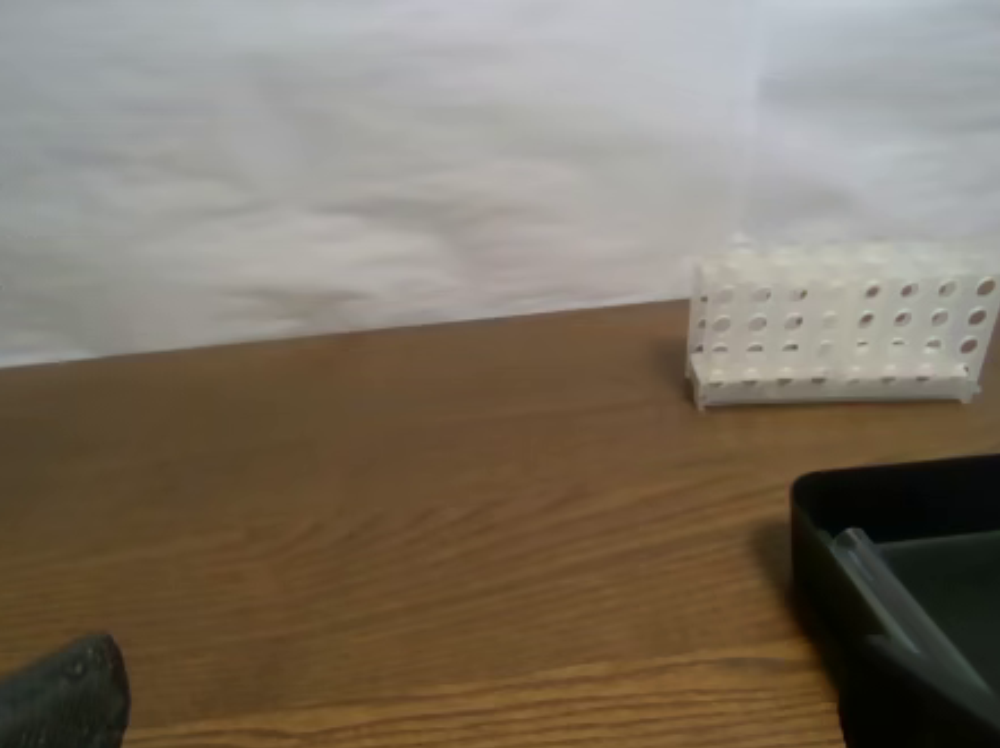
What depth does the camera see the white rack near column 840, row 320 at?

18.3 in

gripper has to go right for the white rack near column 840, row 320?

Yes

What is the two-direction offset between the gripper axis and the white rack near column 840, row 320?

Right by 8.1 in; down by 3.3 in

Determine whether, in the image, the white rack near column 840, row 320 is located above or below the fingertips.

Above

